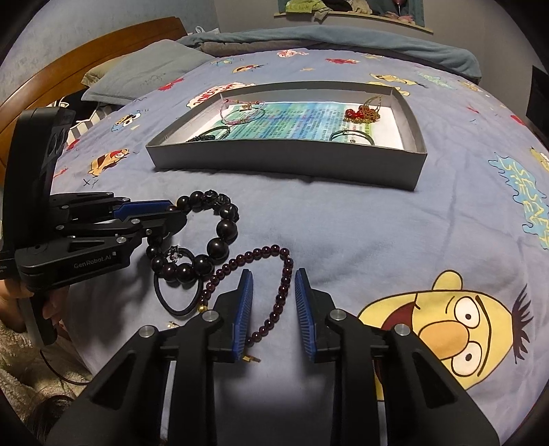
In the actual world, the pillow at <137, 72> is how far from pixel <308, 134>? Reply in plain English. My estimate is 97.8 centimeters.
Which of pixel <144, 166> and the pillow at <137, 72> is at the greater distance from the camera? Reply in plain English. the pillow at <137, 72>
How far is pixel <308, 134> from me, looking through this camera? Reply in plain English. Around 21.7 centimeters.
